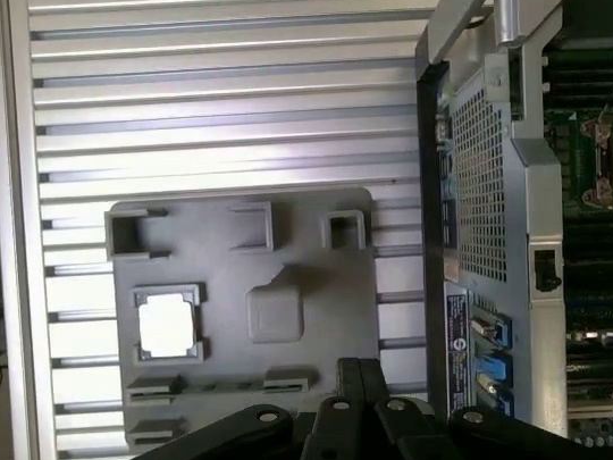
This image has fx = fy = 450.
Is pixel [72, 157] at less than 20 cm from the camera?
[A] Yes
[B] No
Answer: [B] No
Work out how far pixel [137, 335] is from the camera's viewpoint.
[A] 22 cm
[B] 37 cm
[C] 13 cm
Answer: [B] 37 cm
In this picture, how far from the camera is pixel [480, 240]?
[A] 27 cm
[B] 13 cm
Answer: [A] 27 cm
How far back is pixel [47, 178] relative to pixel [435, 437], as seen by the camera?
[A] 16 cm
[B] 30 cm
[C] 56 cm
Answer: [B] 30 cm
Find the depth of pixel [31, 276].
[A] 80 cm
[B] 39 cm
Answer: [B] 39 cm
